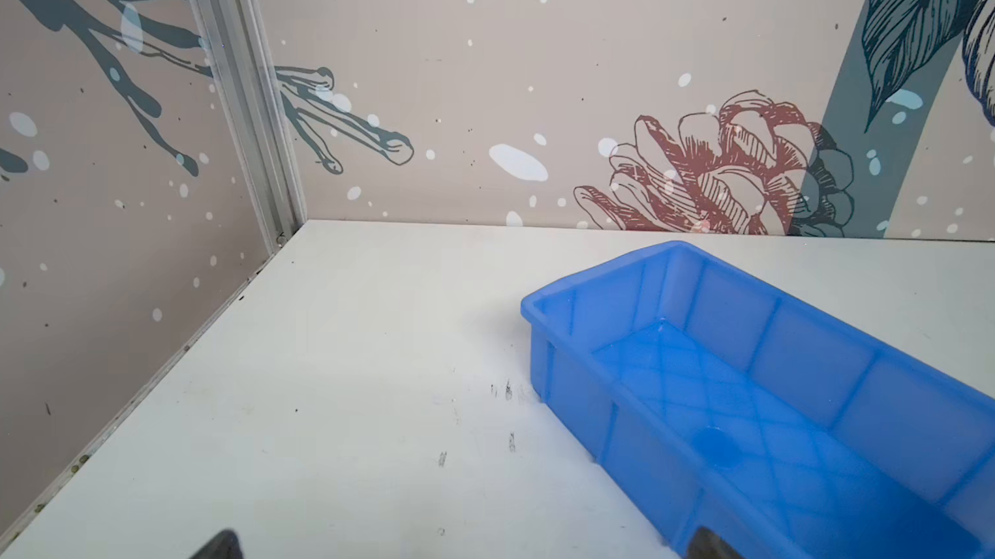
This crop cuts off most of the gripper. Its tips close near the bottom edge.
L/R offset from the fingertips to the blue bin at column 903, row 499 ... Right 20.8 cm.
the blue bin at column 903, row 499 forward offset from the fingertips along the approach axis ... 8.1 cm.
